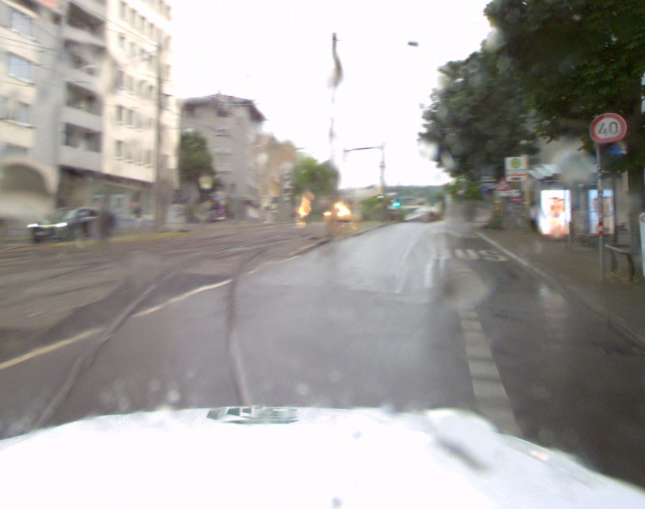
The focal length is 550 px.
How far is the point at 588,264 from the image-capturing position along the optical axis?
46.8 ft

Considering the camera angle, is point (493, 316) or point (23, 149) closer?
point (493, 316)

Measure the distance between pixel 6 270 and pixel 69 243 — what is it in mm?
8679

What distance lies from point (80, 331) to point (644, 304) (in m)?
7.83

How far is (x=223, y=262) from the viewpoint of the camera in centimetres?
1399

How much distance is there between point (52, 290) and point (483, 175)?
36.9m

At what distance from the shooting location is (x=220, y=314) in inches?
298

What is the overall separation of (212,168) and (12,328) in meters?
67.2

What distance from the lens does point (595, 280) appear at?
11.6 metres

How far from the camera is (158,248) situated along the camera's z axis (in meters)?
18.9

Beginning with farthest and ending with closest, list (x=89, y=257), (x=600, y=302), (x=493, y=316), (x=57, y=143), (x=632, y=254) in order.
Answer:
(x=57, y=143)
(x=89, y=257)
(x=632, y=254)
(x=600, y=302)
(x=493, y=316)

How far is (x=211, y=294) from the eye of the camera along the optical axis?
9.17 meters

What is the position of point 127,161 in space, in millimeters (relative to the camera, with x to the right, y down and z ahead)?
(-15597, -7257, 41532)

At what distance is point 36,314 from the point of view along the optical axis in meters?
7.20

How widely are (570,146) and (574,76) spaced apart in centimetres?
135

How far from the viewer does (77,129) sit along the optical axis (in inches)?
1453

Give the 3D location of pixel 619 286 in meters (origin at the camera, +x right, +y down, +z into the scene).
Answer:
(5.15, 0.49, 10.85)

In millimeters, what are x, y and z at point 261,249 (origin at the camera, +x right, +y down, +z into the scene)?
(-2211, -211, 18721)

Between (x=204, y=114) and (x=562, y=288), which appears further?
(x=204, y=114)

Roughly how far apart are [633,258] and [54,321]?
1067 cm

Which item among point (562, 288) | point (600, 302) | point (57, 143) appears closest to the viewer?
point (600, 302)

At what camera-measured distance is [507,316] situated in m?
8.37

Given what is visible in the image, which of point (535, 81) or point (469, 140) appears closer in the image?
point (535, 81)
